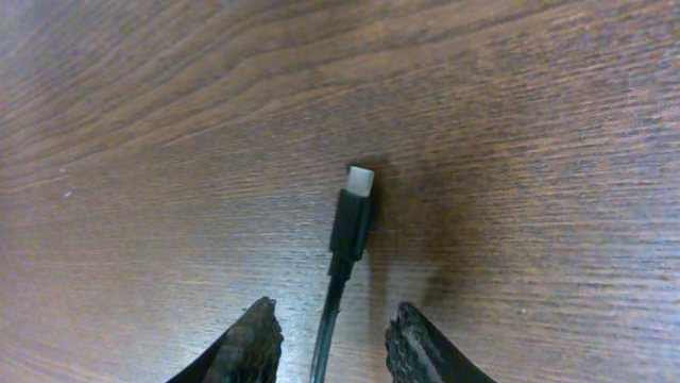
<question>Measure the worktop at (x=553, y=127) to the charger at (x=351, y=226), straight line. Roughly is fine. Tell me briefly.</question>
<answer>Approximately 0.06 meters.</answer>
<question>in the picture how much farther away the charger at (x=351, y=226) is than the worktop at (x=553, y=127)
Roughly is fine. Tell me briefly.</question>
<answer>Around 0.02 meters deeper.</answer>
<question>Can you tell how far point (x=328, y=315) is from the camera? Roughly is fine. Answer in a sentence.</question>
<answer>It's 0.11 meters away.</answer>
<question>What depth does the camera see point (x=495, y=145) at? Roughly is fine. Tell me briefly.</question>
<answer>About 0.08 meters from the camera.</answer>
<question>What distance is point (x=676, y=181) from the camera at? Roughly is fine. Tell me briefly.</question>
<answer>About 0.07 meters.</answer>
